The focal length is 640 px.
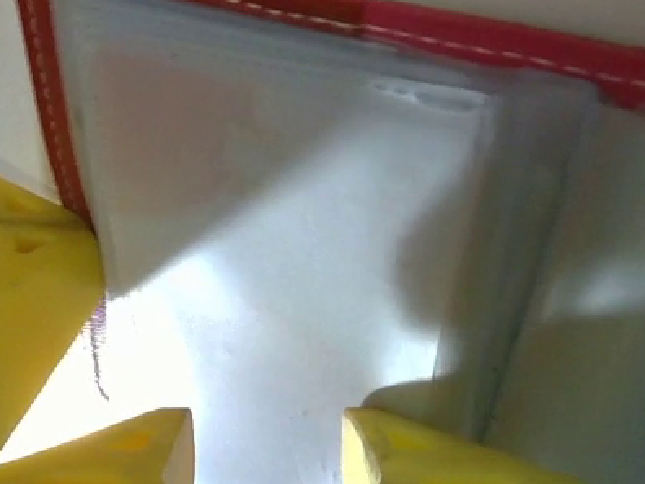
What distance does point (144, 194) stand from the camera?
0.10m

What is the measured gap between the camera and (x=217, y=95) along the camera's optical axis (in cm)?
8.3

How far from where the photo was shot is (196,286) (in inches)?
4.08

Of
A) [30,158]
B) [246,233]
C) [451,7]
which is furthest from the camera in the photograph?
[30,158]

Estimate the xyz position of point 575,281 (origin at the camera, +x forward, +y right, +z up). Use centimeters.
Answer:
(7.3, 2.7, -0.4)

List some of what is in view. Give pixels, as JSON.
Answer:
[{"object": "raised clear sleeve", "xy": [396, 243]}]

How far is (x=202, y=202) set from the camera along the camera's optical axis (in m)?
0.09

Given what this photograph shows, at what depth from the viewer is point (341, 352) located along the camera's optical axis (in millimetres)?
94

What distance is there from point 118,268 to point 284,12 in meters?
0.06

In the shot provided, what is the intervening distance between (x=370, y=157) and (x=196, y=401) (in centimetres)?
6.8

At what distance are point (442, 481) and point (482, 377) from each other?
0.053 ft

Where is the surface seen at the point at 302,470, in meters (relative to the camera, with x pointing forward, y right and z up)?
(0.114, -0.004, -0.040)

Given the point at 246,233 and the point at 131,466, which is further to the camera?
the point at 246,233

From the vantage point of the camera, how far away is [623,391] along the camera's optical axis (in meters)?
0.08

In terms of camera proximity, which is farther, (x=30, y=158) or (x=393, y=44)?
(x=30, y=158)

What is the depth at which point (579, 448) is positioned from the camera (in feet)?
0.27

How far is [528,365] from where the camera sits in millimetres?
81
